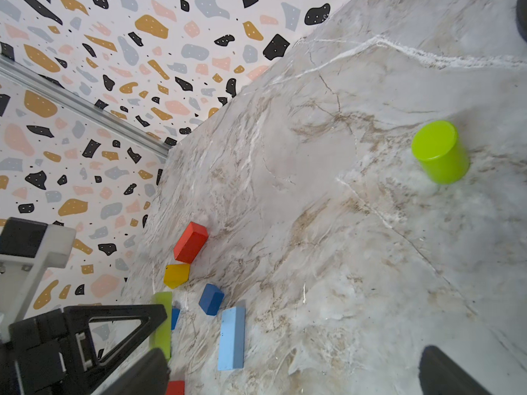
Q: Which of the green cylinder seen at x=439, y=151 or the red block seen at x=190, y=244 could the wrist camera touch with a longer straight move?
A: the red block
Q: The light blue block seen at x=234, y=316 is not as close as the green cylinder seen at x=439, y=151 to which side edge of the photo, left or right?
A: right
Q: Which has fewer pixel columns between it and the image's right edge: the green cylinder seen at x=439, y=151 or the light blue block seen at x=234, y=316?
A: the green cylinder
Q: A curtain is raised over the photo from its bottom edge. Which of the light blue block seen at x=234, y=316 or the green cylinder seen at x=439, y=151 gets covered first?
A: the light blue block
Q: Which edge of the image, right or left, is the gripper closer to than the red block seen at x=190, y=244 is?
A: right
Q: If you cropped rows off the bottom of the photo one at a time, which of the green cylinder seen at x=439, y=151 or the light blue block seen at x=234, y=316 would disappear first?
A: the light blue block
